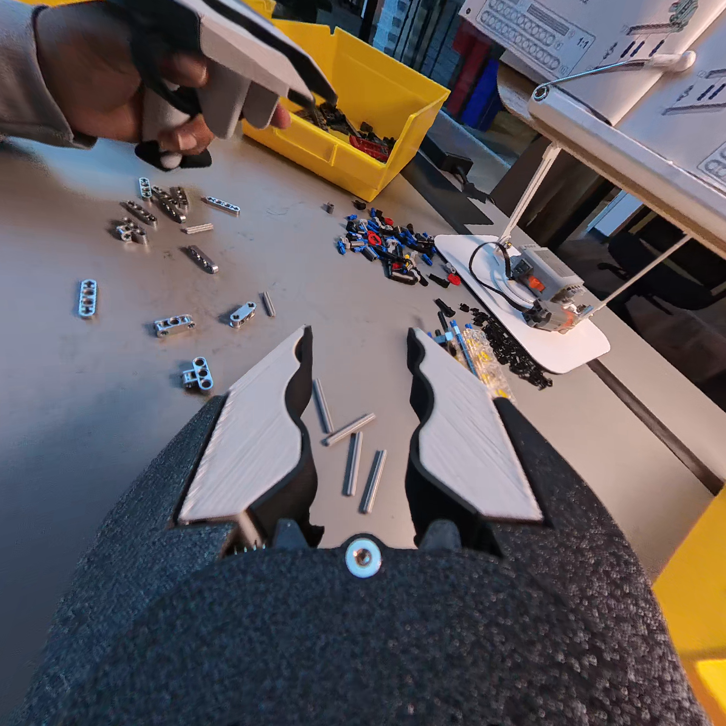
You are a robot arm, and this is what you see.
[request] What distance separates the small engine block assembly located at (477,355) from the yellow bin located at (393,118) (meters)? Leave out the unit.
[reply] 0.535
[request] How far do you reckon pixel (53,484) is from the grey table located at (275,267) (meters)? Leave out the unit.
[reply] 0.200
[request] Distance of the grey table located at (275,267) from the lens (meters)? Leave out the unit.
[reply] 0.267
